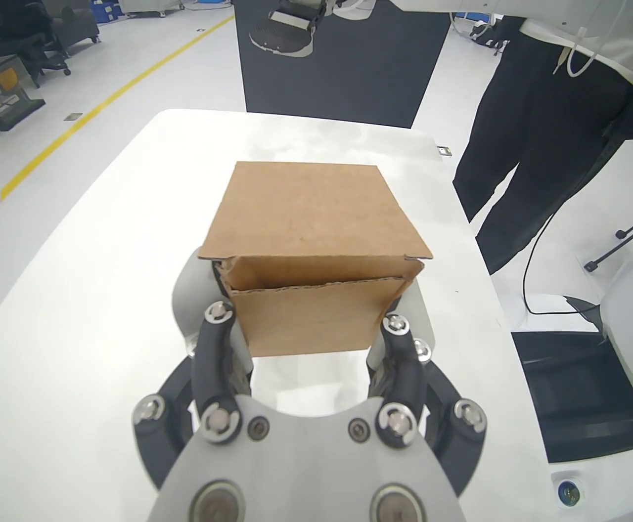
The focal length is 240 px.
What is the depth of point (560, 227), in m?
1.38
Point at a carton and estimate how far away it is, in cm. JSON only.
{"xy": [307, 217], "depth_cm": 10.1}
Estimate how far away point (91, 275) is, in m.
0.28
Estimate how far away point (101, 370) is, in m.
0.22
